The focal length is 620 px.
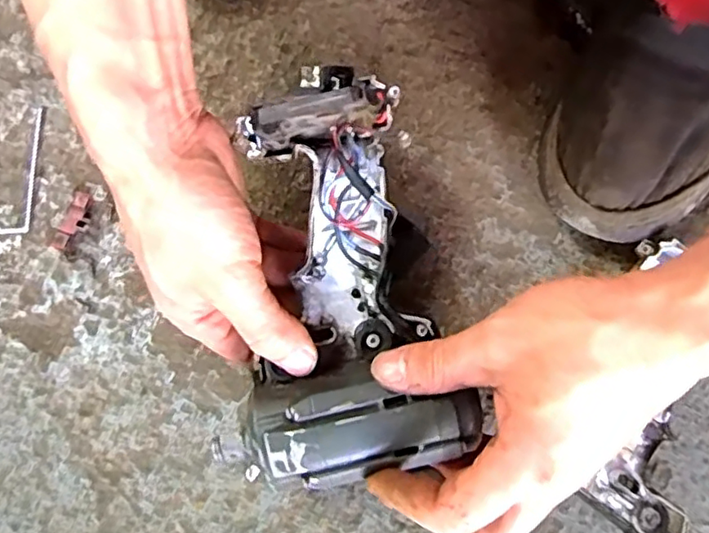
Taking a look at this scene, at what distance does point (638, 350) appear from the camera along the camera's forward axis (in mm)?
237

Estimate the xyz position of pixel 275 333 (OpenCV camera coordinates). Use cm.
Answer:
(-3.7, 3.1, 29.2)

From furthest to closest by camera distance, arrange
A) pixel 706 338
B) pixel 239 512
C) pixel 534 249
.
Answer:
pixel 534 249 → pixel 239 512 → pixel 706 338

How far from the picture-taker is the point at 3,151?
408mm

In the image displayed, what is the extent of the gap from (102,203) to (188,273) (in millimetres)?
152

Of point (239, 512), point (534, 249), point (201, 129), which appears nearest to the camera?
point (201, 129)

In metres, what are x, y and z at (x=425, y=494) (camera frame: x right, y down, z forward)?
(0.032, 0.101, 0.276)

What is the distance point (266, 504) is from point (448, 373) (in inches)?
5.89

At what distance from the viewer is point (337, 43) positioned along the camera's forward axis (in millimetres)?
425

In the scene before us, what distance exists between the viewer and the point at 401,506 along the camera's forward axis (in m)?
0.279

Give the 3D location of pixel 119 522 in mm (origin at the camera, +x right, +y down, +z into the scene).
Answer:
(-134, 146, 355)

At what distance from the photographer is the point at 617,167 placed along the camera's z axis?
13.79 inches

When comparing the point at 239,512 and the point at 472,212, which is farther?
the point at 472,212

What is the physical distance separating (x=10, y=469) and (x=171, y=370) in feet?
0.349

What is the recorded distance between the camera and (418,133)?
1.349 ft

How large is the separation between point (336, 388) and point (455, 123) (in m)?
0.201

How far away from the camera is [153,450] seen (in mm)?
364

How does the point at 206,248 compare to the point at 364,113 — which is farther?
the point at 364,113

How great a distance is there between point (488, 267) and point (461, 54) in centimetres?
15.0

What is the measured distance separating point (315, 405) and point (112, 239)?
18.3cm

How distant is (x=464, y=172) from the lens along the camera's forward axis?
0.405 metres

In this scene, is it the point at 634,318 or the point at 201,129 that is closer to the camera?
the point at 634,318

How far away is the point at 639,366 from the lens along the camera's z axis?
23.8 centimetres
